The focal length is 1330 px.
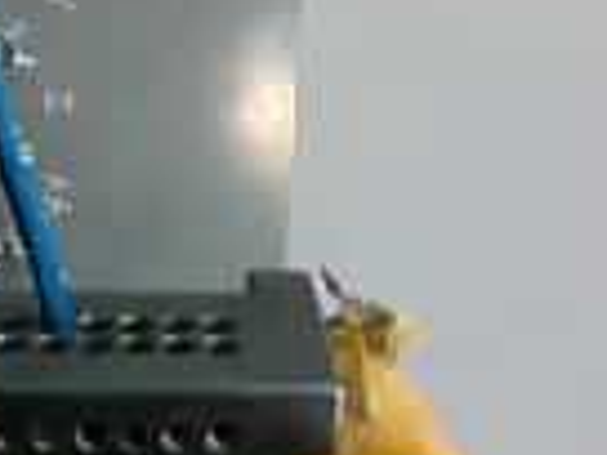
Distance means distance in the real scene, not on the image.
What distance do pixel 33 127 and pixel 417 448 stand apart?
166 millimetres

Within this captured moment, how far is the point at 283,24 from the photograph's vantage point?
10.97 inches

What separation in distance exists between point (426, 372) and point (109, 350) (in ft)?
0.70

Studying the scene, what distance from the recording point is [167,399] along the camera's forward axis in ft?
0.38

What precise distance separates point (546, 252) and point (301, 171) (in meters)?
0.07

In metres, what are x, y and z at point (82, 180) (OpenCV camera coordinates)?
(-0.045, -0.010, 0.272)

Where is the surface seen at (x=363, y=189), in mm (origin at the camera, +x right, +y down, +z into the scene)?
(14, -9, 314)

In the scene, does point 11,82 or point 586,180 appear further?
point 586,180

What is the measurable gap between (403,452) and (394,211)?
0.658 feet

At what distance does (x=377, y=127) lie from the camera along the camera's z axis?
1.025 ft

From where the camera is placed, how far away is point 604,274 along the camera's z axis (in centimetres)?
33.7

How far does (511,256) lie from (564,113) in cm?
3.5

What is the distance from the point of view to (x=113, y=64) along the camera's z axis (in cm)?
27.0

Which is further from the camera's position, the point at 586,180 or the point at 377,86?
the point at 586,180

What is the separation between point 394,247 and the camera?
0.32 m

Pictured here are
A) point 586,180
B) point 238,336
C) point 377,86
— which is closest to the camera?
point 238,336

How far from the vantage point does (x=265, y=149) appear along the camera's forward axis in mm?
283

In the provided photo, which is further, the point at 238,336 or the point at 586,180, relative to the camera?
the point at 586,180

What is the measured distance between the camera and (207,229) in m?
0.28

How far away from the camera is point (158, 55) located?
272mm

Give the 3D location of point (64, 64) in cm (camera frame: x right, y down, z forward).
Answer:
(-4.8, -3.3, 26.7)

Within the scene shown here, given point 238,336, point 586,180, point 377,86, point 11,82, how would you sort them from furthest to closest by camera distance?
point 586,180
point 377,86
point 11,82
point 238,336
